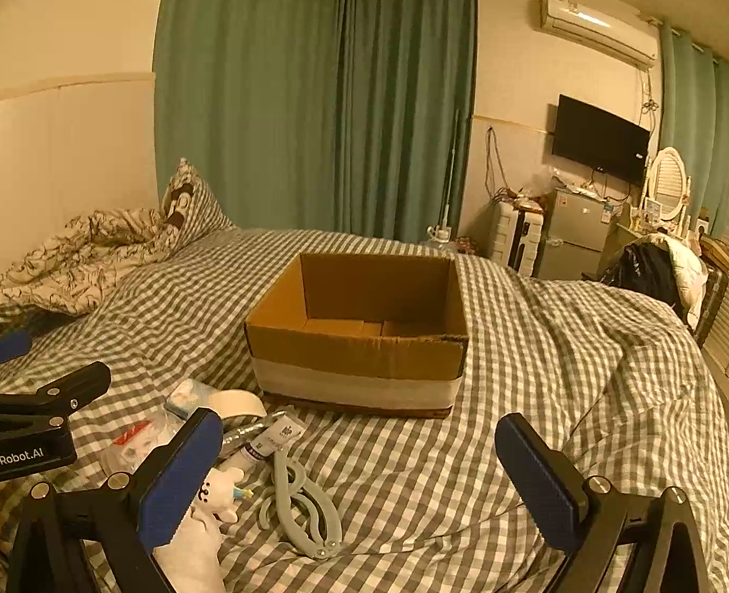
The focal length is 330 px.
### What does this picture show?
An open cardboard box sits on a bed with a checkered cover, with a pile of small items in front of it and black and blue gripper jaws in the foreground.

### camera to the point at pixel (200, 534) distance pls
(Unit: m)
0.164 meters

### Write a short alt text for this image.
Robot grippers over a checkered bed with a cardboard box and assorted small items.

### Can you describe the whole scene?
Robot grippers with blue pads reach over a bed with a checkered cover, where an empty-looking cardboard box stands behind a group of small items, including a white plush toy and a grey-green hanger-like object. Green curtains hang behind the bed. On the right side of the room are a wall-mounted screen, an air conditioner, a small fridge, a suitcase and an oval mirror.

